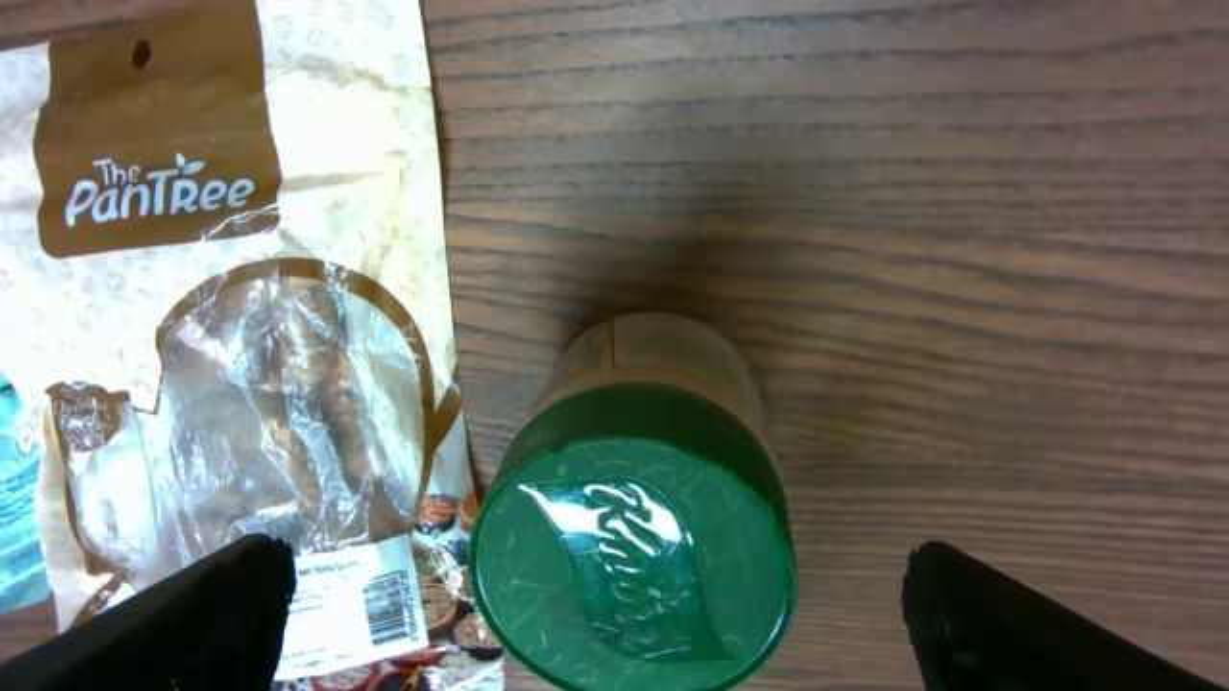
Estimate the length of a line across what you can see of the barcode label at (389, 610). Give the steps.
Actual span: about 2.2 cm
Opposite edges: (383, 577), (394, 639)
Apparent span = sqrt((394 - 383)^2 + (639 - 577)^2) = 63 px
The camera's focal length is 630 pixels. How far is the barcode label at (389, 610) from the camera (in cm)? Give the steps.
Depth = focal length * actual span / apparent span = 630 * 2.2 / 63 = 22.0 cm
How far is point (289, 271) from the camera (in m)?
0.179
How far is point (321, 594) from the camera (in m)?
0.200
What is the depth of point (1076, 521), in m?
0.198
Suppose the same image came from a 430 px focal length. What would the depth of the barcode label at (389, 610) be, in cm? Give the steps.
Depth = focal length * actual span / apparent span = 430 * 2.2 / 63 = 15.0 cm
